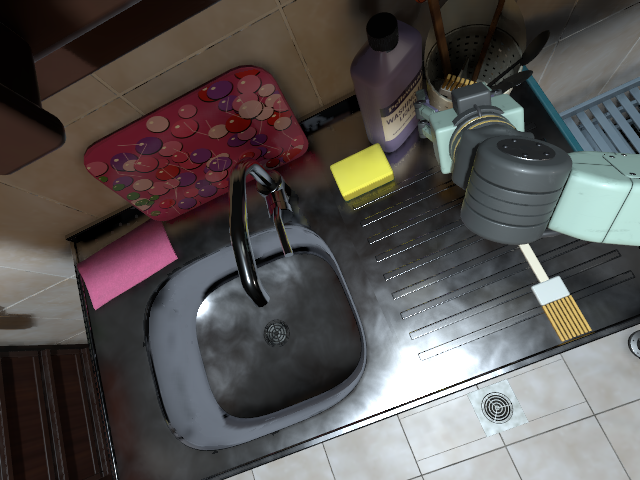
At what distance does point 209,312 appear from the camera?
87.8 cm

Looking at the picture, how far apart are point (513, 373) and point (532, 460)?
0.896 feet

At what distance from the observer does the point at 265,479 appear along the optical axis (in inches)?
58.46

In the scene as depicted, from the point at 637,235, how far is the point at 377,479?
138.9 centimetres

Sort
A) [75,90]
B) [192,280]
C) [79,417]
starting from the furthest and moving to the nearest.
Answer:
[79,417]
[192,280]
[75,90]

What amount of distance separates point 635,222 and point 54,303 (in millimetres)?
1282

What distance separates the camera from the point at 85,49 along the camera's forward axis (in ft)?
0.289

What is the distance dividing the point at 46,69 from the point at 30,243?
87.5 centimetres

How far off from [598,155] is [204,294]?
2.484ft

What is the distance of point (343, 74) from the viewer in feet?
2.207

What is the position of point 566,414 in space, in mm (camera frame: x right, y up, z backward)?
(815, -577, -1300)

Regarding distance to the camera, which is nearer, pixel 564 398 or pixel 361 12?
pixel 361 12

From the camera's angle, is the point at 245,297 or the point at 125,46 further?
the point at 245,297

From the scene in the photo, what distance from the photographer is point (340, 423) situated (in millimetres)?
620

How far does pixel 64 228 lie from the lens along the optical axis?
78.7cm

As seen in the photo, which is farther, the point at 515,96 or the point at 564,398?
the point at 564,398

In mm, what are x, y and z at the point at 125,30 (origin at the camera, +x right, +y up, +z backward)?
(-43, 47, -88)

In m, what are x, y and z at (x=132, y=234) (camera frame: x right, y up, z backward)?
(-0.379, 0.011, -0.795)

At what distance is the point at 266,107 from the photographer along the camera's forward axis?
2.077 feet

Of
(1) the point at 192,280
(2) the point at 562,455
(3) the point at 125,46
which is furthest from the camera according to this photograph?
(2) the point at 562,455

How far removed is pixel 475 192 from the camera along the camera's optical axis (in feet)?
1.022

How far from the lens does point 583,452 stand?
49.81 inches

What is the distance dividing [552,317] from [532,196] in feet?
1.238
